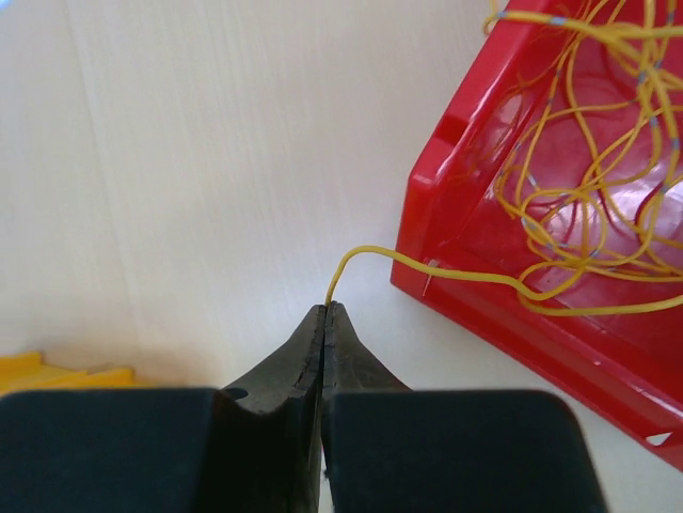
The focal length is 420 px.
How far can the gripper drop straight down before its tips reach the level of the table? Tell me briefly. I'd estimate 6.1 cm.
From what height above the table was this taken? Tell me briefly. It's 19.8 cm up.
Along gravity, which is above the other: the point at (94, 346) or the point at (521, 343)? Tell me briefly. It's the point at (521, 343).
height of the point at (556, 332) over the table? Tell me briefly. It's 4.3 cm up.
